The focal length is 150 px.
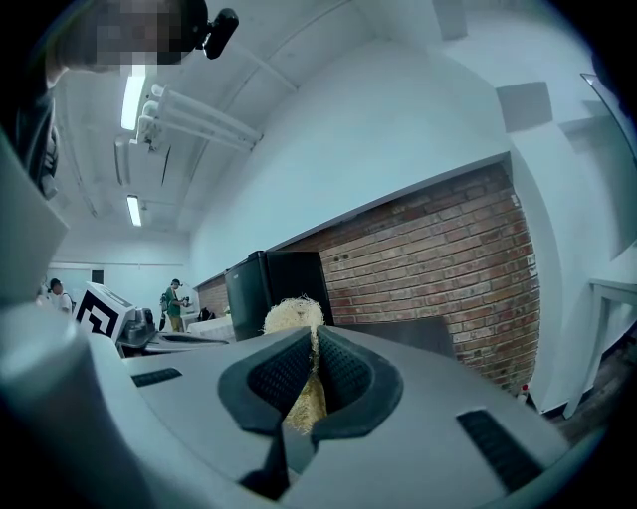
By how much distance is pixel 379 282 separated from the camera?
2.704 feet

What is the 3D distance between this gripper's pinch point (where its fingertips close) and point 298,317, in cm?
1.9

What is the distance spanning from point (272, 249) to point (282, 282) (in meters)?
0.684

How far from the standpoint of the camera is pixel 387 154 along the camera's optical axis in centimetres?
68.3

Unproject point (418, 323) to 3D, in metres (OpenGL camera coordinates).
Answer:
(0.496, -0.367, -0.623)

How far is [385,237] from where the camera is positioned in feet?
2.686

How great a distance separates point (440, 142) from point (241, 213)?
1.781m

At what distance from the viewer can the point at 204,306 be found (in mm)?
2741

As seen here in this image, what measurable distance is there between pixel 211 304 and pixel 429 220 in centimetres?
338.1

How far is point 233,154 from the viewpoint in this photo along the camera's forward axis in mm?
1759

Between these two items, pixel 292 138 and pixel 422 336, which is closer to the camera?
pixel 422 336

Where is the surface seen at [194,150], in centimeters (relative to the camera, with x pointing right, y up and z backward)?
(-172.7, 138.5, -148.7)

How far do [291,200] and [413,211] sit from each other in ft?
2.705

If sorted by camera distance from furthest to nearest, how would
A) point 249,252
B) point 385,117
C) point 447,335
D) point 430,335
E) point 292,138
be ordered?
point 249,252, point 292,138, point 385,117, point 430,335, point 447,335

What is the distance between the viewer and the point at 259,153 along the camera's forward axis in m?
1.425

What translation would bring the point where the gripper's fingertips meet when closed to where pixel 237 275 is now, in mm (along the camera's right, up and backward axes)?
(-368, -66, -528)

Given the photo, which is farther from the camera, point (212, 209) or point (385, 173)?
point (212, 209)

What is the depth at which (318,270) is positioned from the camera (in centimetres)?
77.7

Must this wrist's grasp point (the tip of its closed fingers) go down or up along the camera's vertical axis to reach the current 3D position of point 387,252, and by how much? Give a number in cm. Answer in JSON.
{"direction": "up", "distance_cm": 4.2}

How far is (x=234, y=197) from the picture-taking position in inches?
65.88

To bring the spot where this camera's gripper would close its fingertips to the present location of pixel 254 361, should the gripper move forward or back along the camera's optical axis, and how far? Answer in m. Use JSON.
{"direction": "back", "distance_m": 0.049}

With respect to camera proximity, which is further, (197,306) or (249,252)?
(197,306)

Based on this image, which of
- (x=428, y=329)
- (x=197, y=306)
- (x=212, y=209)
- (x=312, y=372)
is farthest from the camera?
(x=197, y=306)

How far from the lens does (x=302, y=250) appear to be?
1.179 metres

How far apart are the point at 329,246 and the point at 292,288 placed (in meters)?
0.503

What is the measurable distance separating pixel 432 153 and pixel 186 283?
4.687 metres

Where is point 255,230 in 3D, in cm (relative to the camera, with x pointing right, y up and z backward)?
(-60.2, 18.9, -134.7)
